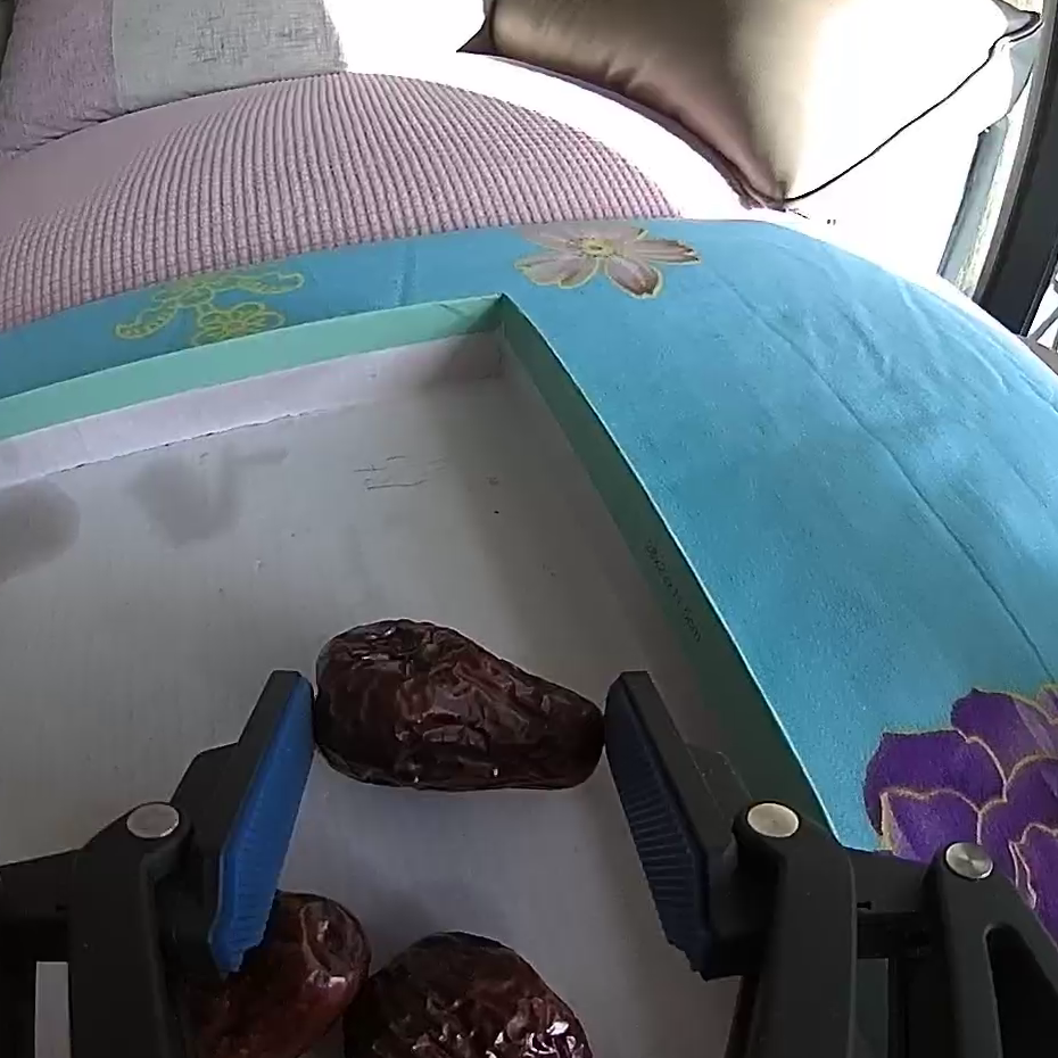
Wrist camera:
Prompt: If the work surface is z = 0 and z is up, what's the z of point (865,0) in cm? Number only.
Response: 13.4

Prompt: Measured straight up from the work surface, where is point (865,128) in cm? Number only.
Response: 4.6

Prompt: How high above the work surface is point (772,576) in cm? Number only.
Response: 0.0

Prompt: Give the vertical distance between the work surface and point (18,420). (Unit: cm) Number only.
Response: 1.9

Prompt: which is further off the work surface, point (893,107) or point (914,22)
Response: point (914,22)

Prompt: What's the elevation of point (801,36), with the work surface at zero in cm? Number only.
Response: 9.5

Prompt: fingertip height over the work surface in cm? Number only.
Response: 1.6

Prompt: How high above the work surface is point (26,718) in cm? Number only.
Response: 0.0

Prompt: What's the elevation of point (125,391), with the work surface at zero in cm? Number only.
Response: 1.9

